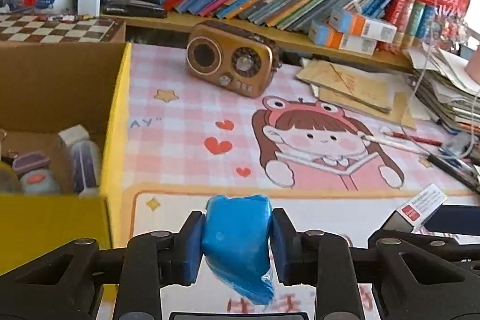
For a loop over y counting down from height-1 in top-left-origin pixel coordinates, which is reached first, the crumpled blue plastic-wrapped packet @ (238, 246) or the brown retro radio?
The crumpled blue plastic-wrapped packet.
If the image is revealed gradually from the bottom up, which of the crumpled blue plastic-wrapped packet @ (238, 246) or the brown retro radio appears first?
The crumpled blue plastic-wrapped packet.
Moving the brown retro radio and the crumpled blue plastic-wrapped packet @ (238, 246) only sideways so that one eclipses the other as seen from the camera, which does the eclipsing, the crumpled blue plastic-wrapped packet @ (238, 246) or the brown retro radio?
The crumpled blue plastic-wrapped packet.
